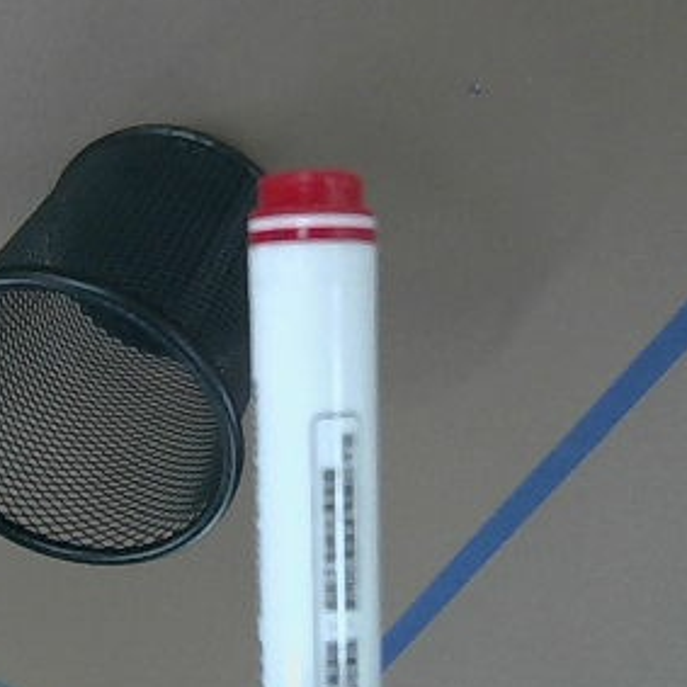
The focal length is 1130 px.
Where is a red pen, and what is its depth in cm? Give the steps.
Pixel: (319, 566)
Opposite edges: (259, 563), (380, 562)
Apparent span = sqrt((380 - 259)^2 + (563 - 562)^2) = 121 px
Real span: about 1.3 cm
Distance from the camera = focal length * real span / apparent span = 1130 * 1.3 / 121 = 12.1 cm
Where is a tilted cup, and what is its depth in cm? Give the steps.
Pixel: (83, 382)
Opposite edges: (63, 558), (81, 151)
Apparent span = sqrt((81 - 63)^2 + (558 - 151)^2) = 407 px
Real span: about 12.1 cm
Distance from the camera = focal length * real span / apparent span = 1130 * 12.1 / 407 = 33.6 cm
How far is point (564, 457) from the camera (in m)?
0.37
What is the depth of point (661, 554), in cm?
38.3
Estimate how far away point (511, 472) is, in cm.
38.0
